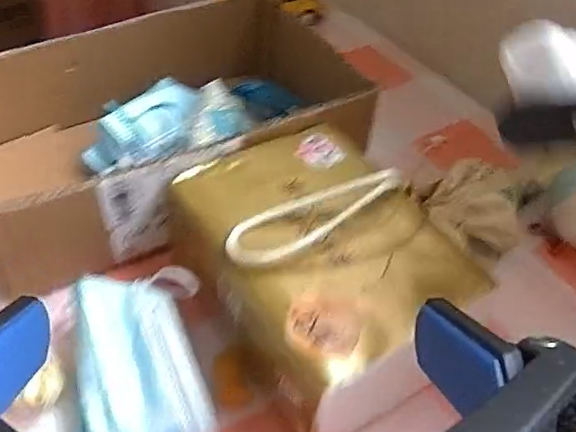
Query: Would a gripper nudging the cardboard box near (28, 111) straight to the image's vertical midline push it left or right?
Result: Right.
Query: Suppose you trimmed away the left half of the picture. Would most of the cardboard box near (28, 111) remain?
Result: No.
